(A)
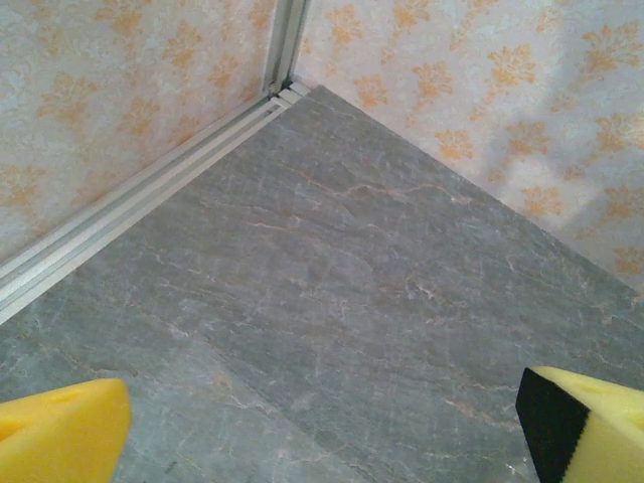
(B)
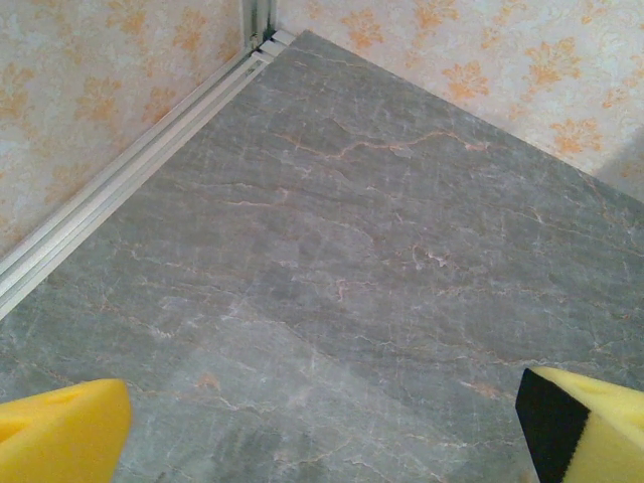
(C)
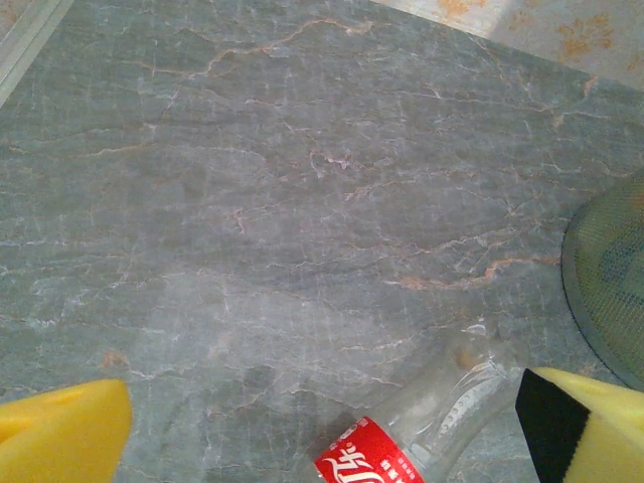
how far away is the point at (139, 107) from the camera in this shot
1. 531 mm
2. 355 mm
2.
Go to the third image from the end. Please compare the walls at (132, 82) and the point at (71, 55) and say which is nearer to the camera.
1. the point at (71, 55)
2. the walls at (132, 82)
1.
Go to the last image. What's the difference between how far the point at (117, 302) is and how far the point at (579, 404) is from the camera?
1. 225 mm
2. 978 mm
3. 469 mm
1.
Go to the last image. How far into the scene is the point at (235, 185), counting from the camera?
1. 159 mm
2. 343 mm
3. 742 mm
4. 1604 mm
2.
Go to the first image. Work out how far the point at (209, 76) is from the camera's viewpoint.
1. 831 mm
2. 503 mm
2.
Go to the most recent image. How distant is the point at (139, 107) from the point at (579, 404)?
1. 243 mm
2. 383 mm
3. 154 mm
2.
